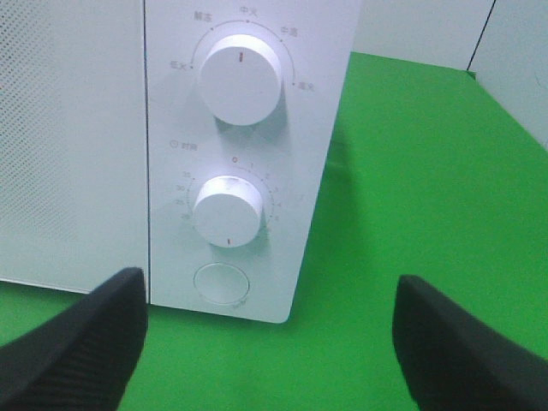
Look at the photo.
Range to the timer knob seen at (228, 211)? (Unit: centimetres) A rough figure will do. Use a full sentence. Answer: The timer knob seen at (228, 211) lies at roughly 22 cm from the camera.
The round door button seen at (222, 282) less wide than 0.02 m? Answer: nope
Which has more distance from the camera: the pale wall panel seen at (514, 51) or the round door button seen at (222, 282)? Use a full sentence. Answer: Of the round door button seen at (222, 282) and the pale wall panel seen at (514, 51), the camera is farther from the pale wall panel.
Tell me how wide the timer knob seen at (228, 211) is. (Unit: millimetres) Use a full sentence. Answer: The breadth of the timer knob seen at (228, 211) is about 35 mm.
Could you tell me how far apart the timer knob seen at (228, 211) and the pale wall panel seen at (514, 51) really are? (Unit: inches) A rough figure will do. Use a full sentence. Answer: distance from the timer knob seen at (228, 211) to the pale wall panel seen at (514, 51) is roughly 29 in
